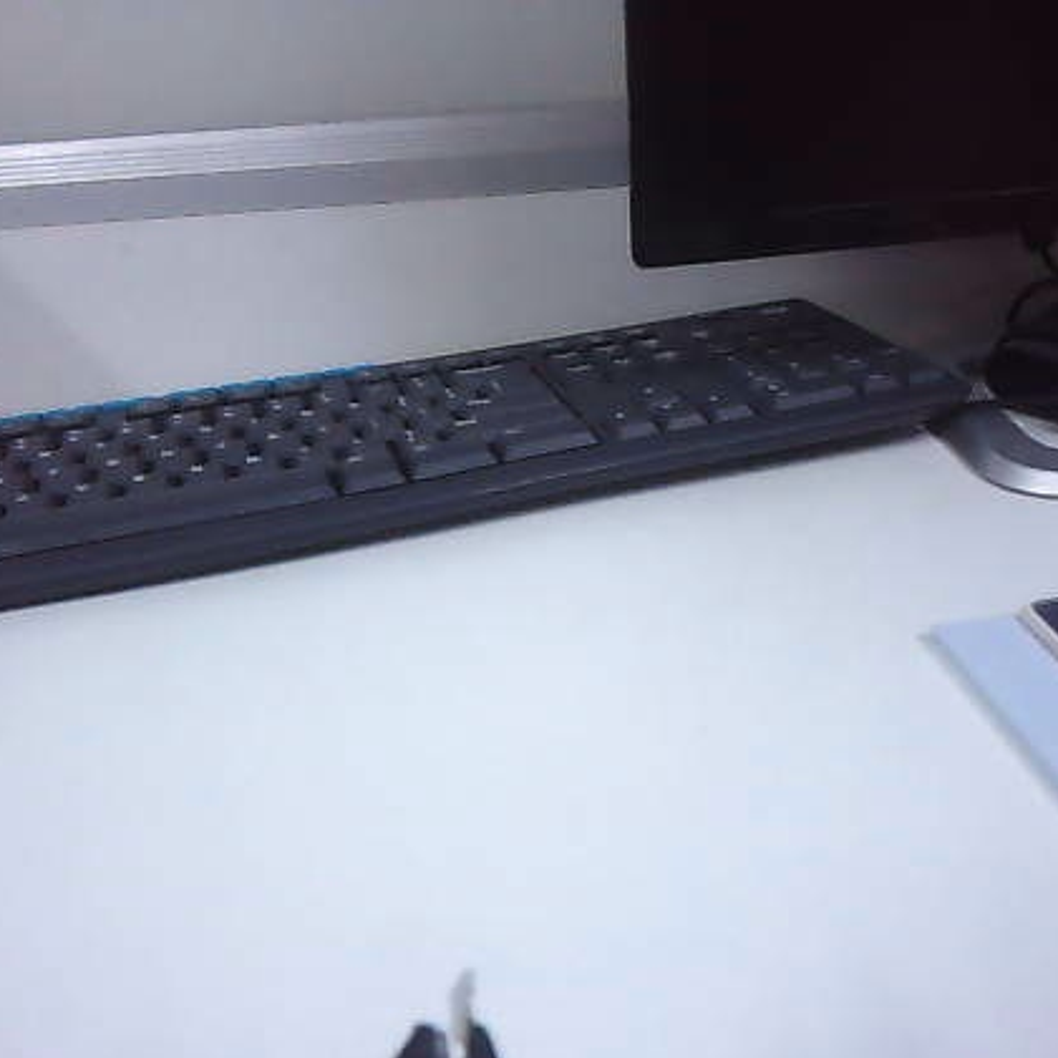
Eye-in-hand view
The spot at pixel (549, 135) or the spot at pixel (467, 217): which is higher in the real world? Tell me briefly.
The spot at pixel (549, 135) is higher.
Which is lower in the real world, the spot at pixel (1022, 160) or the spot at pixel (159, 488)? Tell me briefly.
It's the spot at pixel (159, 488).
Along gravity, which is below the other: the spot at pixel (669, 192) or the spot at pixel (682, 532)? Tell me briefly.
It's the spot at pixel (682, 532).
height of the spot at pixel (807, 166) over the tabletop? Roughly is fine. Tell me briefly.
It's 0.11 meters up.
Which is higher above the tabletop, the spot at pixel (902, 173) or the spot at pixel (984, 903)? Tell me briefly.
The spot at pixel (902, 173) is higher.
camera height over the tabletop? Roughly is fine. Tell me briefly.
The camera is at 0.18 meters.
